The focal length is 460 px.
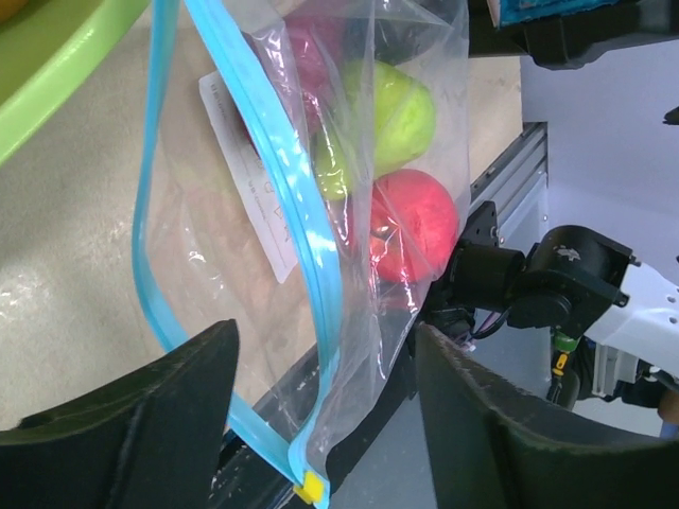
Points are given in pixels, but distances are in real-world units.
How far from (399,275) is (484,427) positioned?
220mm

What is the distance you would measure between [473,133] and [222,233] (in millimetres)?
322

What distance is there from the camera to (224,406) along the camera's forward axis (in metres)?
0.132

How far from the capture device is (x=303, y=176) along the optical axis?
11.8 centimetres

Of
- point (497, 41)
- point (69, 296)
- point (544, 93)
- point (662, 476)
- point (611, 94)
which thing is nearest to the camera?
point (662, 476)

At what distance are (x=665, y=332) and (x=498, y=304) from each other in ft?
0.419

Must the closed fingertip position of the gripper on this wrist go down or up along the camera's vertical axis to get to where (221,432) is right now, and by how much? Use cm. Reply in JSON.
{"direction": "down", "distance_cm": 2.5}

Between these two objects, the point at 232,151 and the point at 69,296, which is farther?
the point at 232,151

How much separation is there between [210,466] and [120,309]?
0.123 meters

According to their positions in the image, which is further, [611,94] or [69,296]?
[611,94]

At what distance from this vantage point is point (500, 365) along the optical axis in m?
0.624

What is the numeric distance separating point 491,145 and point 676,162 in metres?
0.248

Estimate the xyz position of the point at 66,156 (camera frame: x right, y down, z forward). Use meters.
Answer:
(-0.112, -0.040, 0.189)

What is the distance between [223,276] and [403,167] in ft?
0.440

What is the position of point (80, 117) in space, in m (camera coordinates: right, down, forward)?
(-0.107, -0.057, 0.191)

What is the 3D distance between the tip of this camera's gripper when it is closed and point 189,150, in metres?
0.133

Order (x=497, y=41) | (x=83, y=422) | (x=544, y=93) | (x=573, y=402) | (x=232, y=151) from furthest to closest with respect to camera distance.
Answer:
1. (x=573, y=402)
2. (x=544, y=93)
3. (x=497, y=41)
4. (x=232, y=151)
5. (x=83, y=422)

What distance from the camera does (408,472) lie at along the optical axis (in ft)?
1.512

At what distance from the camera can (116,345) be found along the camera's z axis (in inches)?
8.58

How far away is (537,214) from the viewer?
66.1 cm

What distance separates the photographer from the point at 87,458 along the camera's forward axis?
2.51 inches

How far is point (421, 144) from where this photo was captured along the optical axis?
0.970ft

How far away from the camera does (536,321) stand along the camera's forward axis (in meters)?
0.385

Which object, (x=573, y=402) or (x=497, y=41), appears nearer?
(x=497, y=41)

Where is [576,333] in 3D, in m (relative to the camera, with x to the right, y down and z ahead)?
(0.200, 0.066, 0.379)

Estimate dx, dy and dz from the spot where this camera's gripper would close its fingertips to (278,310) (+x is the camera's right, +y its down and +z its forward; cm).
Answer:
(-3.5, 1.1, 14.8)

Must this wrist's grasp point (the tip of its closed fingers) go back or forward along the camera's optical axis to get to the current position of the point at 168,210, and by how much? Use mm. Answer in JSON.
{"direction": "forward", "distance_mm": 79}
